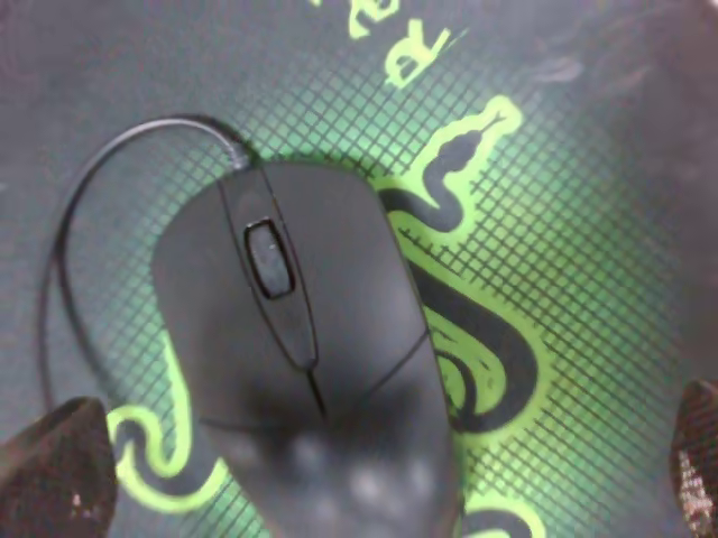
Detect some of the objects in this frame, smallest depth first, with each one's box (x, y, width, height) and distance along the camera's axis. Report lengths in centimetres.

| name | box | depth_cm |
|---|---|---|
| black computer mouse | [151, 163, 310, 375] | 15.3 |
| green black mouse pad | [90, 0, 591, 538] | 18.0 |

